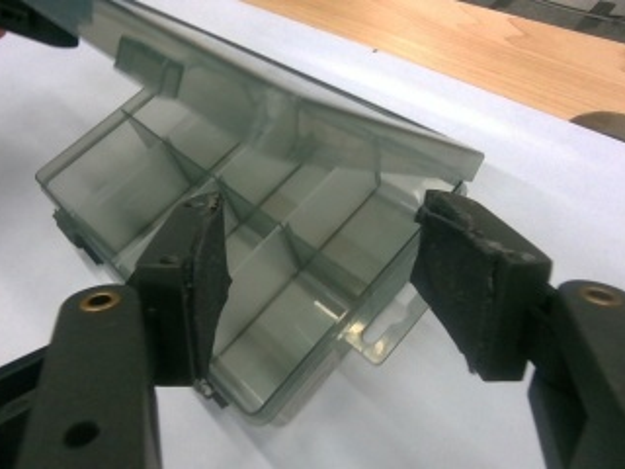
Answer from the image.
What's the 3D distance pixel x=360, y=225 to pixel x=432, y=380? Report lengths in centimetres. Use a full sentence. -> The segment joining pixel x=360, y=225 and pixel x=432, y=380 has a length of 8.4 centimetres.
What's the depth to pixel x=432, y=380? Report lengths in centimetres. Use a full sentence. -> From the viewpoint of this photo, pixel x=432, y=380 is 18.1 centimetres away.
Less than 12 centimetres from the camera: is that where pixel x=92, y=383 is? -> Yes.
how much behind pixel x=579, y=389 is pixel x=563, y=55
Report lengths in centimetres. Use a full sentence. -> Compared with pixel x=579, y=389, pixel x=563, y=55 is farther from the lens by 23.2 centimetres.
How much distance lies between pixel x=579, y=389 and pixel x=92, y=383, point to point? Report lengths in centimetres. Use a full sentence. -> From pixel x=579, y=389 to pixel x=92, y=383 it is 6.8 centimetres.
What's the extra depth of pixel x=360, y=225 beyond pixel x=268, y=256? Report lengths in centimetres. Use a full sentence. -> Pixel x=360, y=225 is more remote from the camera than pixel x=268, y=256 by 3.4 centimetres.
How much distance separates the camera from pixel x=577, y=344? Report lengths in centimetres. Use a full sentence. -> The camera is separated from pixel x=577, y=344 by 6.5 centimetres.
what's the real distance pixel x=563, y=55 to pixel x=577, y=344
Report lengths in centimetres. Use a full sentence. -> Pixel x=563, y=55 and pixel x=577, y=344 sit about 29.8 centimetres from each other.
